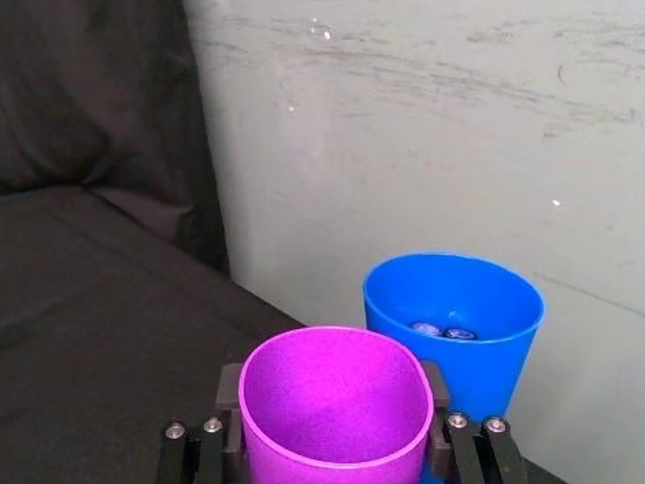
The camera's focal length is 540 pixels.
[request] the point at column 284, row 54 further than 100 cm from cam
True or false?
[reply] false
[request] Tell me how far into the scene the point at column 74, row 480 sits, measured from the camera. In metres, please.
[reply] about 0.346 m
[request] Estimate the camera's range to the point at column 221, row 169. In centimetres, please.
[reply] about 101.7 cm
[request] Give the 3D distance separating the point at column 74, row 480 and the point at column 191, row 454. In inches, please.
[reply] about 10.3 in
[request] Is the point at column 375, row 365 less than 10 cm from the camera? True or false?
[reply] false
